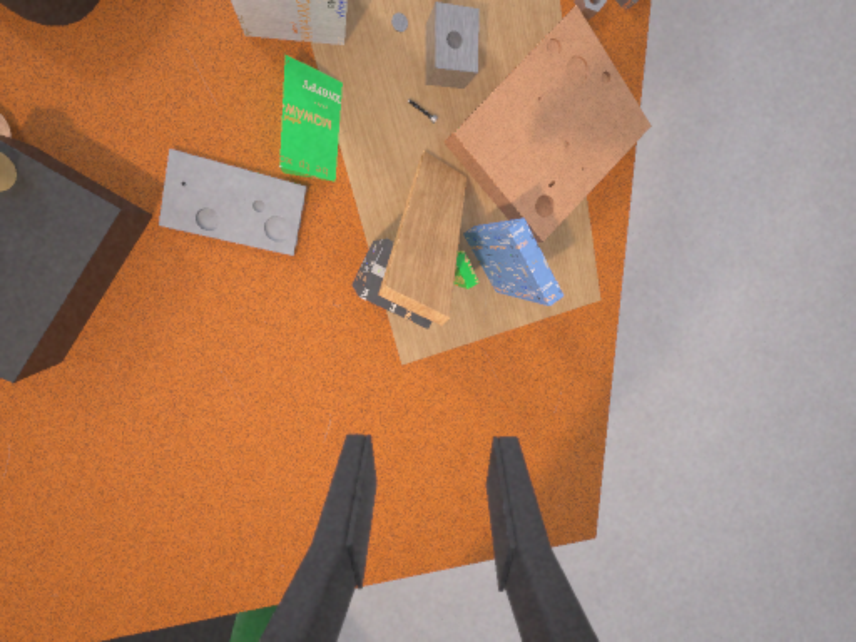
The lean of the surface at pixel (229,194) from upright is 90 deg.
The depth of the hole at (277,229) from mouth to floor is 0.5 cm.
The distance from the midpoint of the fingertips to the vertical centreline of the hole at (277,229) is 11.8 cm.
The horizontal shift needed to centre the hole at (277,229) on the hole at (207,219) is 7.2 cm.
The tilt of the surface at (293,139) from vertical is 59 deg.
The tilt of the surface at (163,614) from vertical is 90 deg.
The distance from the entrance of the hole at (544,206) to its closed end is 1.1 cm.
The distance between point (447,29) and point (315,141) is 18.7 cm.
